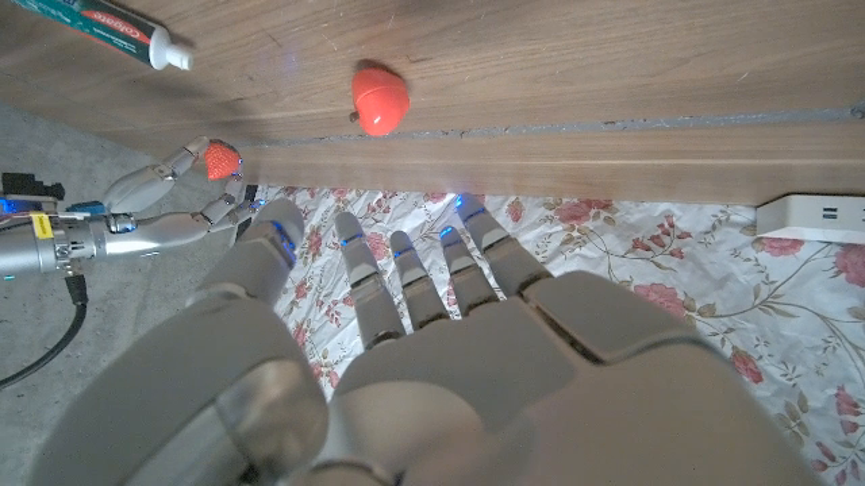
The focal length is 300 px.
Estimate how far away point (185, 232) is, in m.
0.381
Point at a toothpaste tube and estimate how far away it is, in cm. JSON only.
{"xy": [103, 24], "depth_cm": 27.4}
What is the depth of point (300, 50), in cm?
30.3
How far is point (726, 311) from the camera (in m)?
0.454
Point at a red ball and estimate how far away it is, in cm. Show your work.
Pixel: (381, 99)
Edges: (353, 97), (408, 97)
Size in the image = 408 - 353 = 55 px
True size ~ 5.5 cm
Distance from the camera = focal length * true size / size in the image = 300 * 5.5 / 55 = 30.0 cm
